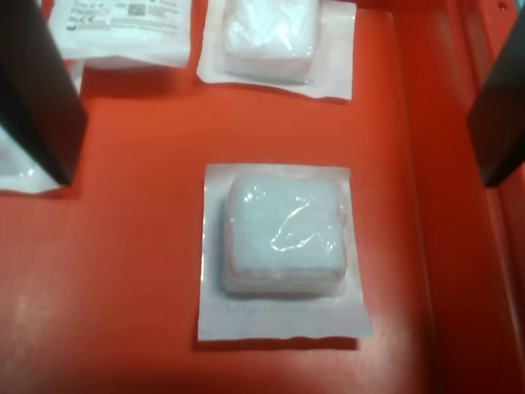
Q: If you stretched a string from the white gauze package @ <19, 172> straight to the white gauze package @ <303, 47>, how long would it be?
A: 15.2 cm
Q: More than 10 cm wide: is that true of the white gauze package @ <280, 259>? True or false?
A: false
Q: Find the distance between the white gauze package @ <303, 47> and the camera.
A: 26.0 cm
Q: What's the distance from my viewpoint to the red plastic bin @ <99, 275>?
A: 22.0 cm
